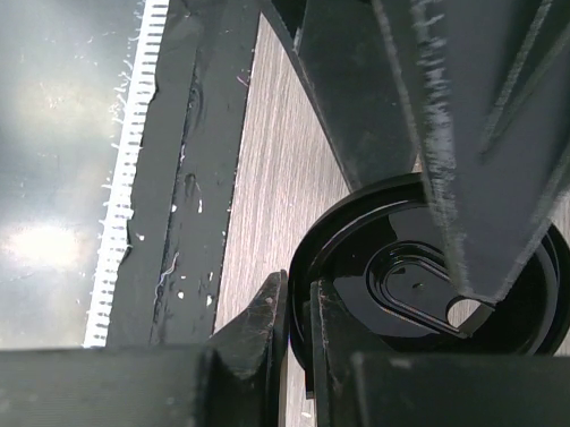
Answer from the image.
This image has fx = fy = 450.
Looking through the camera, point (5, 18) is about 0.52 meters away.
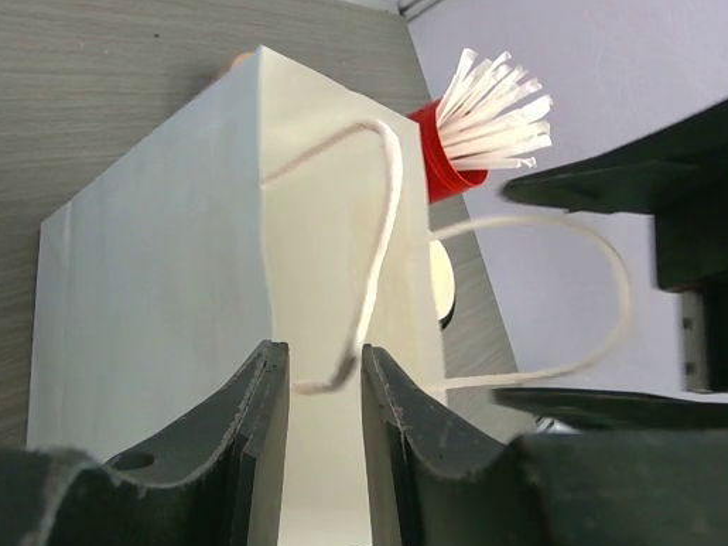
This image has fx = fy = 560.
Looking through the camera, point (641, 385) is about 0.85 meters away.
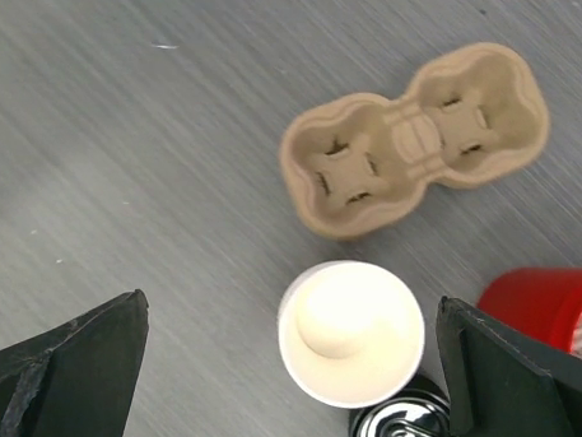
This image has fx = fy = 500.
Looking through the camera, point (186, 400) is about 0.43 meters away.
